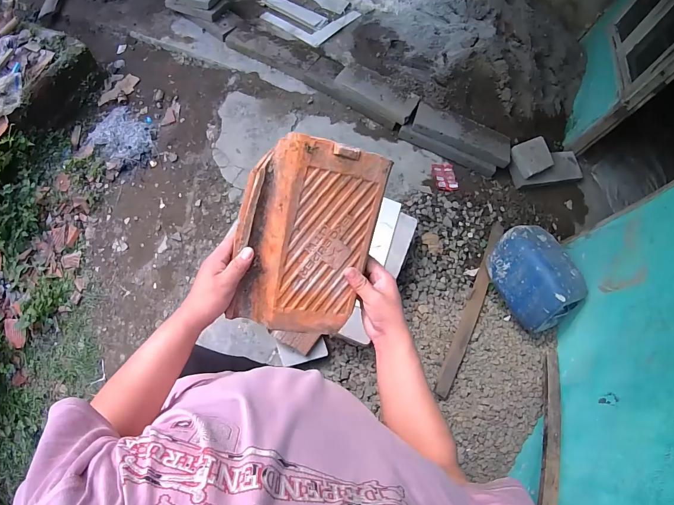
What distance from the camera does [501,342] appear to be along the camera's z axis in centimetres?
144.3

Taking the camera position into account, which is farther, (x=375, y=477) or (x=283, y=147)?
(x=283, y=147)

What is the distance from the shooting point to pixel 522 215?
186.2 cm

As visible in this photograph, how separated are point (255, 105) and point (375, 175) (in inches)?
61.64

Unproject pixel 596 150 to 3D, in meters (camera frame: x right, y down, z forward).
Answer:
(1.786, -0.681, 1.968)

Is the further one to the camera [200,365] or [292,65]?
[292,65]

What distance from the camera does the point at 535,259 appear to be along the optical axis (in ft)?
4.318

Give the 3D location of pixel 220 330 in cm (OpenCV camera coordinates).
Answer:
(-51.1, 34.5, 152.7)

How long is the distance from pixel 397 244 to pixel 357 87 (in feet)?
2.982

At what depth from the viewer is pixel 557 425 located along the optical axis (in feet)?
3.441

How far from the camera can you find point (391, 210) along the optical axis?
5.061 ft

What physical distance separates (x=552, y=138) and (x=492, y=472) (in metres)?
1.998

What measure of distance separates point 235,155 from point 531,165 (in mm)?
1662

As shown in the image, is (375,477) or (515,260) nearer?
(375,477)

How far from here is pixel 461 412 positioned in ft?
4.257

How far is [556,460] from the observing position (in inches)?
35.68

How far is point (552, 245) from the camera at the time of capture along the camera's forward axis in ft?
4.546

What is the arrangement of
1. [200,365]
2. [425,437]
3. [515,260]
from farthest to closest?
[515,260] → [200,365] → [425,437]

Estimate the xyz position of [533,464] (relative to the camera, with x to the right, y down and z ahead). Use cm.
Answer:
(79.2, 86.2, 113.3)

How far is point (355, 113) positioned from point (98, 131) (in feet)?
4.823

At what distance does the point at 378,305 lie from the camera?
545 mm

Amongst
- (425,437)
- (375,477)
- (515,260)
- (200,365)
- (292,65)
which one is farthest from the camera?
(292,65)

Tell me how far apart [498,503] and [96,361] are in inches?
67.19
